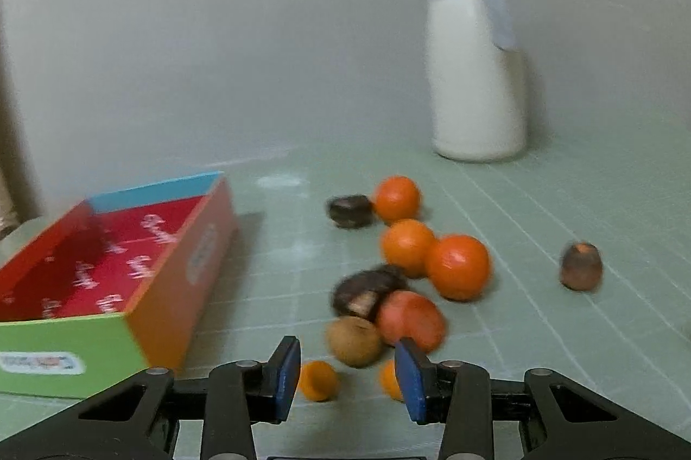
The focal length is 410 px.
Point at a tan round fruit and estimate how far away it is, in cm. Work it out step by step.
Position in the image: (352, 338)
Edges: (346, 316), (362, 366)
Apparent size = sqrt((362 - 346)**2 + (366 - 316)**2) = 52 px
Physical size ~ 2.6 cm
Distance from the camera = focal length * physical size / apparent size = 410 * 2.6 / 52 = 20.5 cm
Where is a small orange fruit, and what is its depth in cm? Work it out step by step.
Position in the image: (457, 259)
Edges: (425, 267), (493, 267)
Apparent size = 493 - 425 = 68 px
Physical size ~ 4.0 cm
Distance from the camera = focal length * physical size / apparent size = 410 * 4.0 / 68 = 24.1 cm
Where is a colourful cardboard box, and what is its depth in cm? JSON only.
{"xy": [104, 299], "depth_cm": 28.6}
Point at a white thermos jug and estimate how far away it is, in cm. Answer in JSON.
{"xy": [472, 56], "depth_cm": 41.1}
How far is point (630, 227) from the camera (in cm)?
28.4
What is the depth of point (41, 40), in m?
0.48
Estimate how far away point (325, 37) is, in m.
0.52
